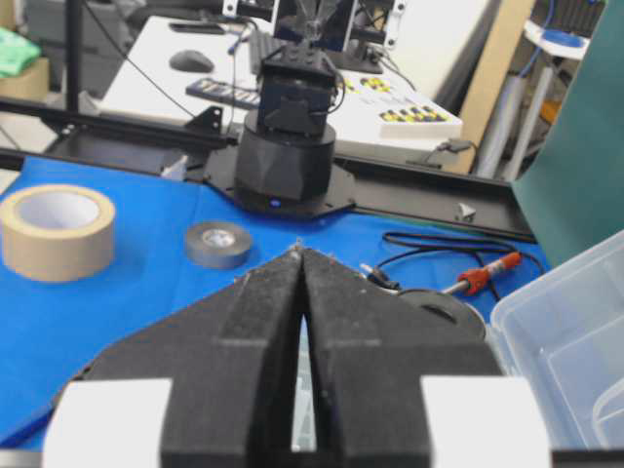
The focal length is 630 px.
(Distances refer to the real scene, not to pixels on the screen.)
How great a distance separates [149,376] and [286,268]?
60 millimetres

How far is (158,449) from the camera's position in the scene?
7.7 cm

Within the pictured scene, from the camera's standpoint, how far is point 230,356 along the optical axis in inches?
3.39

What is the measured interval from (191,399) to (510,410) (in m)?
0.039

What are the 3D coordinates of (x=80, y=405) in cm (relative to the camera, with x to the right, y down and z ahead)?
(-2.8, 2.0, 7.8)

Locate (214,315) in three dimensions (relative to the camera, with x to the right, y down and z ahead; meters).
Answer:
(-0.015, 0.012, 0.104)

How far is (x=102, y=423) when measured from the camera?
0.254 ft

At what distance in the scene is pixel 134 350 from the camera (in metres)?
0.089

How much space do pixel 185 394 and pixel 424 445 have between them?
0.098ft

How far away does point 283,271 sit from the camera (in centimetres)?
13.4

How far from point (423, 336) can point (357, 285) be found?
0.097 feet

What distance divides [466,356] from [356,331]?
0.017 m

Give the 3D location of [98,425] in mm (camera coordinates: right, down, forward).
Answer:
(-26, 22, 77)

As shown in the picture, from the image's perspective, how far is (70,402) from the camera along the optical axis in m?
0.078

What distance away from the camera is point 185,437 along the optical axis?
0.252 ft

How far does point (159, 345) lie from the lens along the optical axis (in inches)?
3.58

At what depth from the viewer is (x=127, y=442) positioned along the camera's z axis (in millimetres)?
77

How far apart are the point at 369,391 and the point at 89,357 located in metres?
0.520
